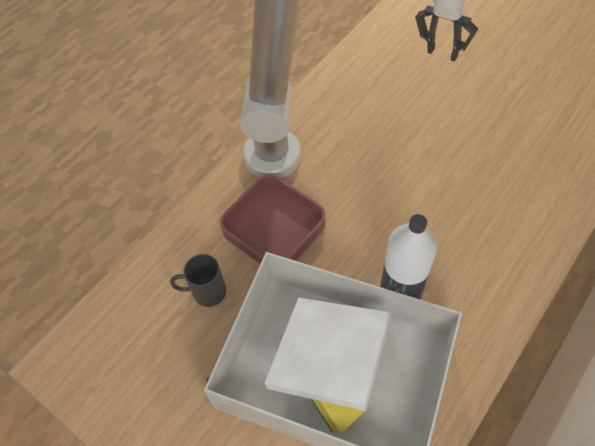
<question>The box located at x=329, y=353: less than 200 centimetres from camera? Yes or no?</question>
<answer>Yes</answer>
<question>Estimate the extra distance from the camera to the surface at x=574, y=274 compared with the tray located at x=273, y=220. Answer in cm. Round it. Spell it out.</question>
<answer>Sixty-one centimetres</answer>
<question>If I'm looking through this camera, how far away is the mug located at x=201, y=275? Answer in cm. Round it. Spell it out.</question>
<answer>One hundred thirty-one centimetres</answer>
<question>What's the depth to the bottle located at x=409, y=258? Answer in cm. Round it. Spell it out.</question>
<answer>One hundred six centimetres</answer>
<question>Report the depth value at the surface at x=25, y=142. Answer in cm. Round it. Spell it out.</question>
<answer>Two hundred forty centimetres</answer>
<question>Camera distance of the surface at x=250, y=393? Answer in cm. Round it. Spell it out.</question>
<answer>One hundred nineteen centimetres</answer>
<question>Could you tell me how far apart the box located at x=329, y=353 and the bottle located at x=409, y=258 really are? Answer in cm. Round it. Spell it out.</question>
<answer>Twenty-three centimetres</answer>
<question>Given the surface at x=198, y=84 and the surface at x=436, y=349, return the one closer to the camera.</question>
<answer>The surface at x=436, y=349</answer>
